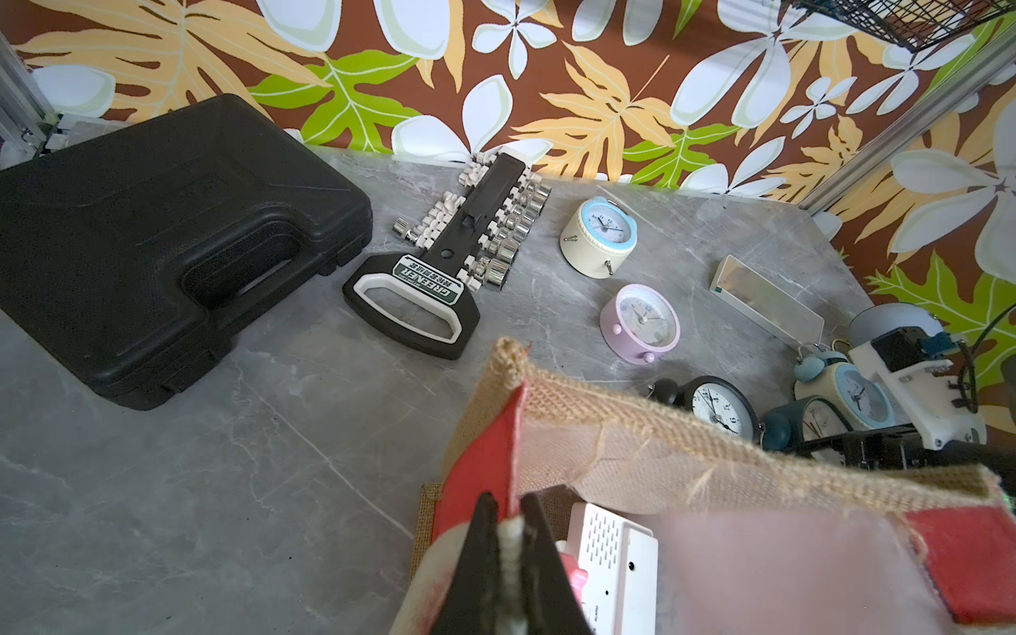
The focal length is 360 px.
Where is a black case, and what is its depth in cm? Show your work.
Position in the image: (164, 247)
Endpoints: (94, 138), (243, 329)
Apparent size = √((243 − 94)² + (329 − 138)²) = 242 px
Physical size ≈ 18.7 cm
Depth = focal length × physical size ÷ apparent size = 360 × 18.7 ÷ 242 = 27.8 cm
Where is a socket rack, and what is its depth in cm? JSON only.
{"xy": [473, 237], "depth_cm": 41.3}
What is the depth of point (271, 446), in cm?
27.4
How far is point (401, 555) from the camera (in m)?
0.264
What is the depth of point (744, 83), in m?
0.505
